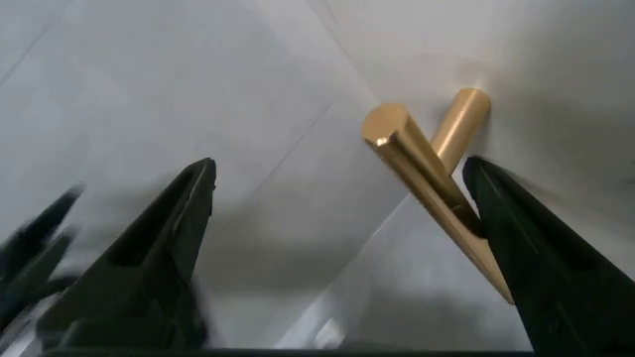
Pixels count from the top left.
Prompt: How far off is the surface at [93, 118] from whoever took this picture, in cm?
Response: 42.1

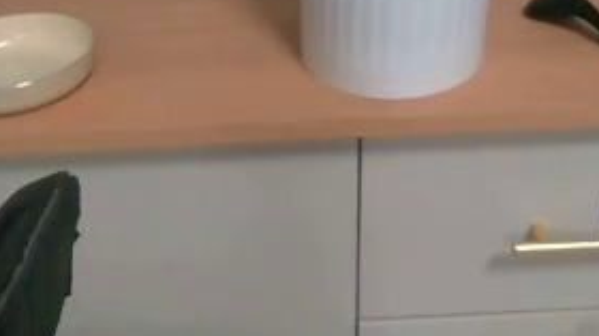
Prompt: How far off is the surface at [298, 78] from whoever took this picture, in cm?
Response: 48.2

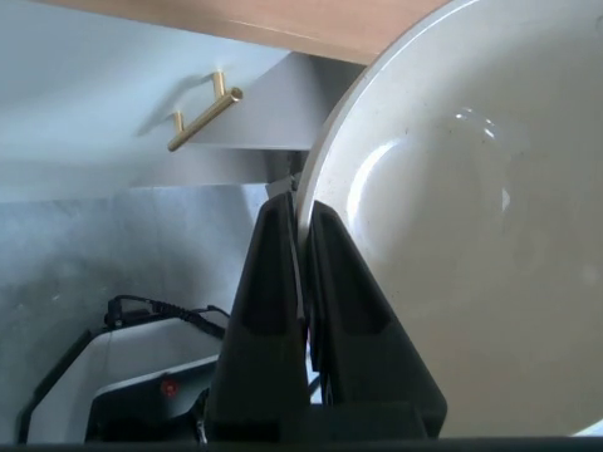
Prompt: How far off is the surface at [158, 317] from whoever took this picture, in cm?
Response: 70.9

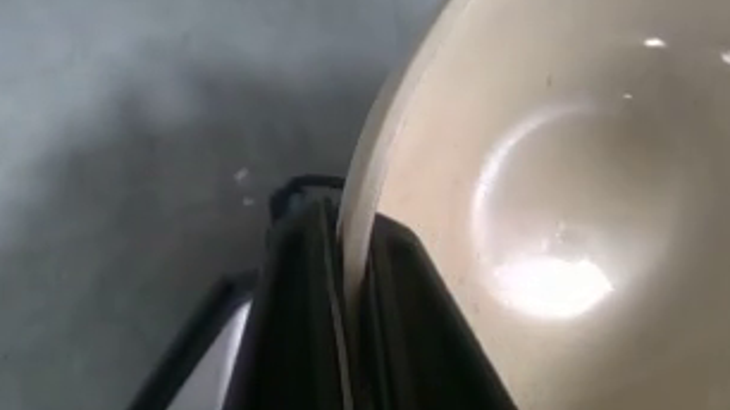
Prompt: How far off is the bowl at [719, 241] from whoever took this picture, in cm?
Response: 18.7

